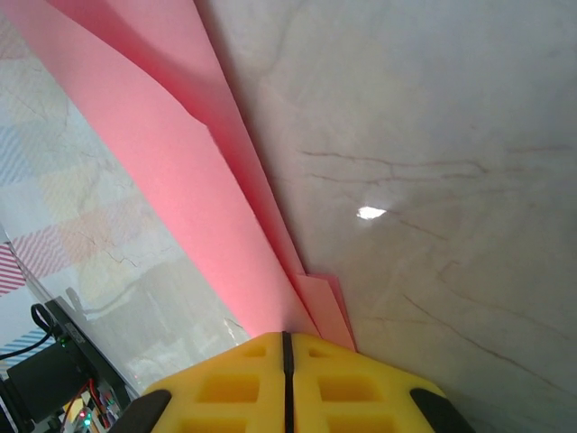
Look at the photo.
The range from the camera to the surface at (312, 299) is 80 millimetres.
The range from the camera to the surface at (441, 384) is 65 millimetres.
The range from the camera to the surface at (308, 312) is 82 millimetres.
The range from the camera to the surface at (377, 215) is 60 millimetres.
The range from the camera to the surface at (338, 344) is 80 millimetres.
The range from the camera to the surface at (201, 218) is 98 millimetres.
